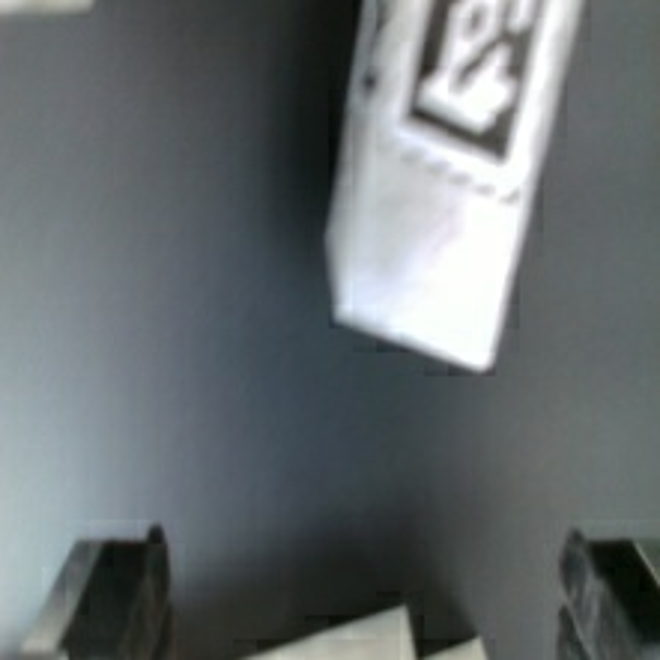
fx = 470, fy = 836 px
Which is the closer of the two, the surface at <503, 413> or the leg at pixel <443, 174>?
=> The leg at pixel <443, 174> is closer to the camera.
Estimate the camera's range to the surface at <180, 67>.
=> The camera is 4.0 inches from the surface at <180, 67>.
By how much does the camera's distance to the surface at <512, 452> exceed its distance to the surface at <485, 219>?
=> Just about 1.8 inches.
